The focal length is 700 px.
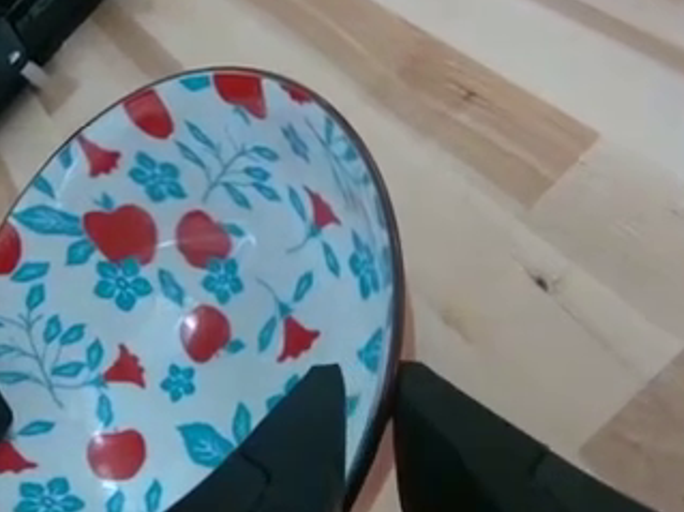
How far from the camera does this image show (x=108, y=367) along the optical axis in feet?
0.547

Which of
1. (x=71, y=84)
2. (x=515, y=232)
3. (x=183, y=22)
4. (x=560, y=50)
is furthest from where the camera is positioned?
(x=71, y=84)

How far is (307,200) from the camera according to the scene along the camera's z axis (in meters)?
0.145

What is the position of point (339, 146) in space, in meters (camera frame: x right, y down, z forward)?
(-0.001, -0.020, 0.130)

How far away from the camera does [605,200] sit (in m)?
0.249

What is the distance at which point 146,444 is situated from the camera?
6.23 inches

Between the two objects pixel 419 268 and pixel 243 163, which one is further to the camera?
pixel 419 268

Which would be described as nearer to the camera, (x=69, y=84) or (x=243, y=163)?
(x=243, y=163)

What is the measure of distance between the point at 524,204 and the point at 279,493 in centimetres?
21.7

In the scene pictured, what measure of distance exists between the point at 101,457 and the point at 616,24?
0.246 metres

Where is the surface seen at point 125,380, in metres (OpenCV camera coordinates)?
(-0.053, 0.030, 0.166)

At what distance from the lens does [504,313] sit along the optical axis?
0.248 metres

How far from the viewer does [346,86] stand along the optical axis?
13.26 inches

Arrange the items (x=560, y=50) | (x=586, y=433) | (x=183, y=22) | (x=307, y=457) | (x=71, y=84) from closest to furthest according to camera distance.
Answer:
(x=307, y=457), (x=586, y=433), (x=560, y=50), (x=183, y=22), (x=71, y=84)

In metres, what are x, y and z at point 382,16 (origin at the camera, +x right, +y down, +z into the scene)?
(0.020, -0.118, 0.346)

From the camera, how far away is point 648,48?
268mm

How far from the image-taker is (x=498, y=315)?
24.9 centimetres

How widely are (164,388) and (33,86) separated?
0.403 meters

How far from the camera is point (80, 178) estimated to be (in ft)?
0.545

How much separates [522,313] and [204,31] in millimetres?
271

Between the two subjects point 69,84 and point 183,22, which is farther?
point 69,84

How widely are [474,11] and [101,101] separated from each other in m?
0.243
